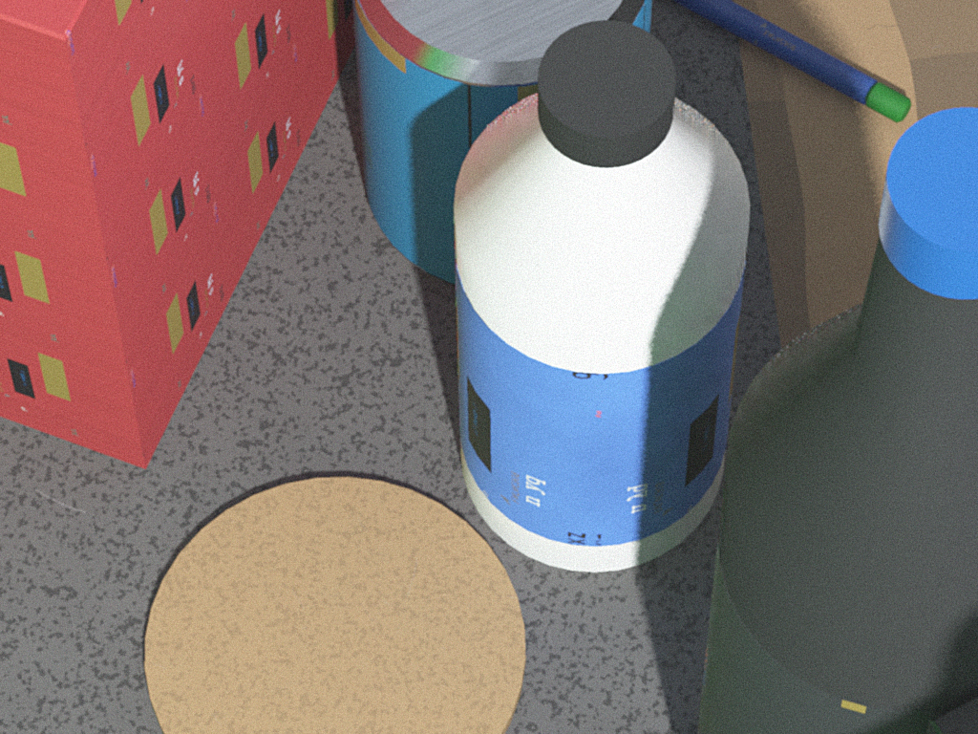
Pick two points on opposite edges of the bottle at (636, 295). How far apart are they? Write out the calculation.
Actual span ≈ 6.7 cm
Edges: (456, 295), (741, 295)
Span in the image = 741 − 456 = 285 px
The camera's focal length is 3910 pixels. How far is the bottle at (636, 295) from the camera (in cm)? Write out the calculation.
Distance = focal length × actual span ÷ span in the image = 3910 × 6.7 ÷ 285 = 91.9 cm
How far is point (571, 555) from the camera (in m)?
0.984
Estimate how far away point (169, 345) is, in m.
0.987
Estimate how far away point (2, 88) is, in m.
0.856
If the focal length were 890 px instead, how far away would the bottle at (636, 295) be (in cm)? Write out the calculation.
Distance = focal length × actual span ÷ span in the image = 890 × 6.7 ÷ 285 = 20.9 cm
